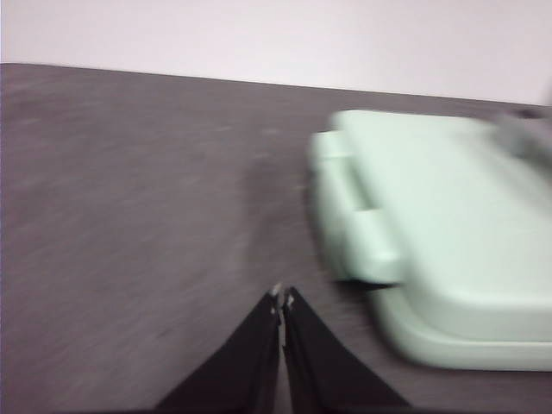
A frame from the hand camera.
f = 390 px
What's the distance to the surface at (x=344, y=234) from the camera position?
26.5 cm
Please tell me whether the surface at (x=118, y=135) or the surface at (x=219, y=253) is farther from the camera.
the surface at (x=118, y=135)
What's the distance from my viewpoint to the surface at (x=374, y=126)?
36.5 cm
